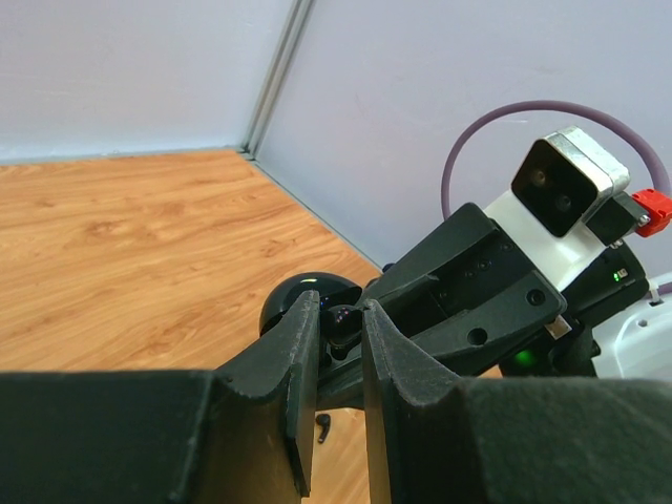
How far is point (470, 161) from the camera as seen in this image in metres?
0.705

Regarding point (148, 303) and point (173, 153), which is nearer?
point (148, 303)

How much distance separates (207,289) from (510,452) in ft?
1.727

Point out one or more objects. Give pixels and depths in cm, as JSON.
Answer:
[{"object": "black earbud", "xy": [347, 321], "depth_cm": 14.3}]

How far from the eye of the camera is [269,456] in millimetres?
56

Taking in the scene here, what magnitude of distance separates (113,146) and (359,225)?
18.47 inches

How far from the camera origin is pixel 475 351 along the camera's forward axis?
0.188 meters

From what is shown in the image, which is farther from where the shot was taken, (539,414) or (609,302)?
(609,302)

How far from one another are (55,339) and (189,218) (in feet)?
0.893

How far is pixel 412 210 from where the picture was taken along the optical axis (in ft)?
2.582

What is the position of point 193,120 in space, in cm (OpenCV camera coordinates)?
(-28.3, -25.8, 77.6)

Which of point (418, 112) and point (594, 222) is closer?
point (594, 222)

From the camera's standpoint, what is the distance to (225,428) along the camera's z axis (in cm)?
4.0

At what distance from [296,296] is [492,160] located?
0.618 m

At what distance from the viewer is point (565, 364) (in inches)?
11.46

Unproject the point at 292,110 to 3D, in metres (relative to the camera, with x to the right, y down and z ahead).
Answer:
(-0.106, -0.308, 0.870)

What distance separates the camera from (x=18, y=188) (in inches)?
20.06

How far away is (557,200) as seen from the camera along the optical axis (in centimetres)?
20.1
